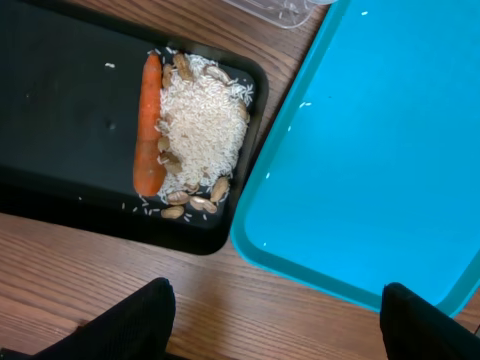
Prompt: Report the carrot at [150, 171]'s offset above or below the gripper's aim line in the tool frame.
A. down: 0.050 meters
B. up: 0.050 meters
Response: A

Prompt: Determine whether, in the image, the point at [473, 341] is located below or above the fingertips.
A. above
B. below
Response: B

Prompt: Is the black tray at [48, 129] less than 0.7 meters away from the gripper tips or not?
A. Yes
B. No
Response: A

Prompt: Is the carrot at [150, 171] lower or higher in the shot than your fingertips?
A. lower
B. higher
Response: B

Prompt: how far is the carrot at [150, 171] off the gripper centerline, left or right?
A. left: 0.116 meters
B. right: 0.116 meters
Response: A

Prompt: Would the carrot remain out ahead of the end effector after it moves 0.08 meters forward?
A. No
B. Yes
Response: B

